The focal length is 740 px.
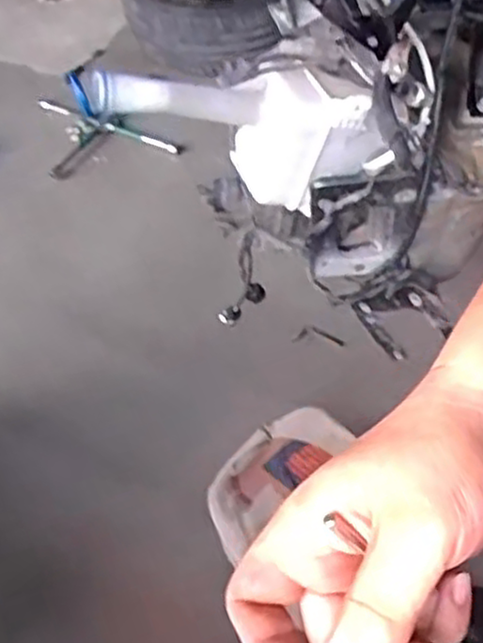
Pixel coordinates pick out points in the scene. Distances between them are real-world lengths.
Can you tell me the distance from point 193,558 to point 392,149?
101.5cm

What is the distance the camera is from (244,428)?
5.439 feet

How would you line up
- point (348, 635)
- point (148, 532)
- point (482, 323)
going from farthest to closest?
point (148, 532) → point (482, 323) → point (348, 635)

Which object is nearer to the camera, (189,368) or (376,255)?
(376,255)

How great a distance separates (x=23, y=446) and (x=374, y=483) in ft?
4.547

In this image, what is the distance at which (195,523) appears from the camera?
1573mm

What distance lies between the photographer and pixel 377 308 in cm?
115.2

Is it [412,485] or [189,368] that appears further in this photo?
[189,368]

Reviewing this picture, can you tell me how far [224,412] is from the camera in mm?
1657

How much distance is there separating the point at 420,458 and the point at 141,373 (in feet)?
4.579

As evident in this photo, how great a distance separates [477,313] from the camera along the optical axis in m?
0.323

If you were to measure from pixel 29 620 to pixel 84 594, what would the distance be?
110 millimetres

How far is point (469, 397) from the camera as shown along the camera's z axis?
288mm

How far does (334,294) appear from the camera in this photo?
1.116 meters

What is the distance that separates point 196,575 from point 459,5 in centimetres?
116.4

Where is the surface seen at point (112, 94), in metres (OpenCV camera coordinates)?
(-0.131, -0.234, 0.808)

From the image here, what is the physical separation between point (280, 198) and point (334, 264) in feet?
0.406

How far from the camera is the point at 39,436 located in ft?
5.110

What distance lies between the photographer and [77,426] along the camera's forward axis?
62.22 inches

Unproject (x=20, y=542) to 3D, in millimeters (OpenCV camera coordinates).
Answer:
(-442, 449, 1509)

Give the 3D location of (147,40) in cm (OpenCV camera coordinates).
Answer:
(-27.5, -83.8, 233.6)

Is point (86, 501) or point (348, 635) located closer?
point (348, 635)

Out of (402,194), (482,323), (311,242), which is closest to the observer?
(482,323)
